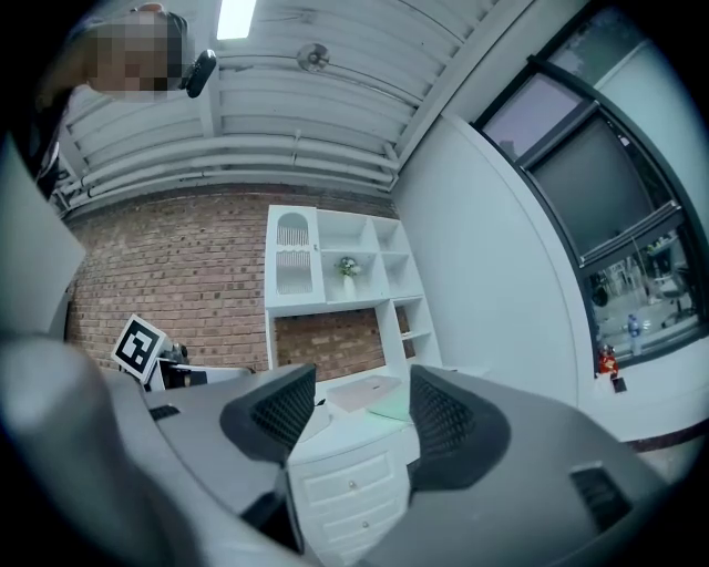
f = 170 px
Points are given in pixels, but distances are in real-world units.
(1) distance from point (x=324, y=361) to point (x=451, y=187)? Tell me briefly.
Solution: That's roughly 63.9 inches.
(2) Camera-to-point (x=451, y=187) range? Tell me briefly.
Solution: The depth is 45.1 inches.
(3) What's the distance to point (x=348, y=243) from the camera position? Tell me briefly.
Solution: I'd estimate 52.1 inches.
